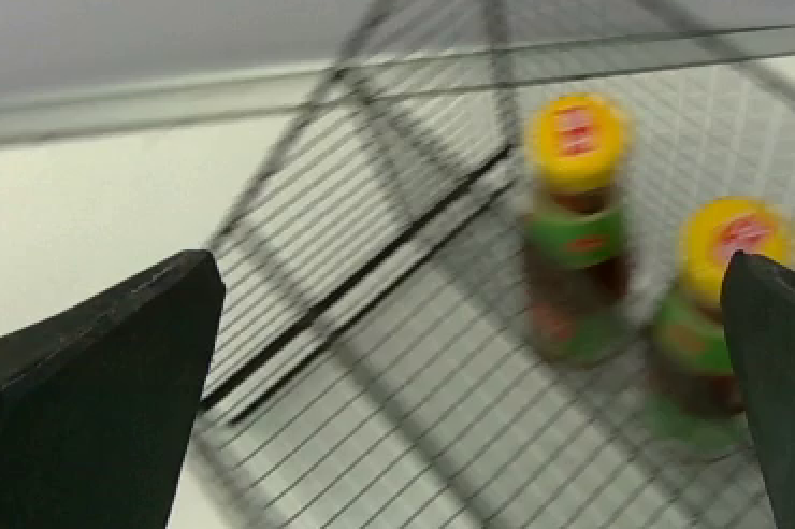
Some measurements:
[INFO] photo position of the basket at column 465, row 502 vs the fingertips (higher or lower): lower
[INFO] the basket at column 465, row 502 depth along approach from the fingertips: 0.063 metres
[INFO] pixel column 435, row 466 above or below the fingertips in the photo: below
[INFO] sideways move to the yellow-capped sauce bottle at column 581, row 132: 0.039 metres right
